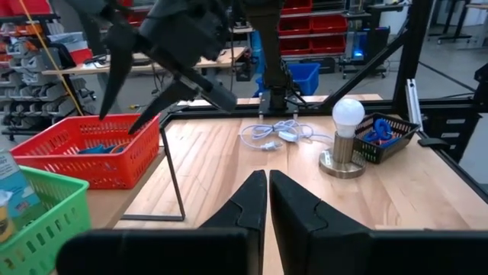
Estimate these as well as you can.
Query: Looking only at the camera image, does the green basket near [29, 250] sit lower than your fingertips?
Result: Yes.
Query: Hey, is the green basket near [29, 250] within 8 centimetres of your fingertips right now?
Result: no
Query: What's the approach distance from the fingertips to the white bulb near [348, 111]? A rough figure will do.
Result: The approach-axis offset between the TCP and the white bulb near [348, 111] is 37 centimetres.
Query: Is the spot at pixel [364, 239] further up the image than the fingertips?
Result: No.
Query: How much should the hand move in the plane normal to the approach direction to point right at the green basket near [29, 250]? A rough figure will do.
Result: The sideways and vertical offset from the gripper's axis to the green basket near [29, 250] is 18 centimetres to the left and 9 centimetres down.
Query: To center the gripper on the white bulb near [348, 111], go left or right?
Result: In this image, the white bulb near [348, 111] sits on the gripper's right.
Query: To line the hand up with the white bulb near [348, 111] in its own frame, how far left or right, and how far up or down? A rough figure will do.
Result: To center the white bulb near [348, 111] on the tool axis, the gripper moves 18 centimetres to the right and 5 centimetres down.
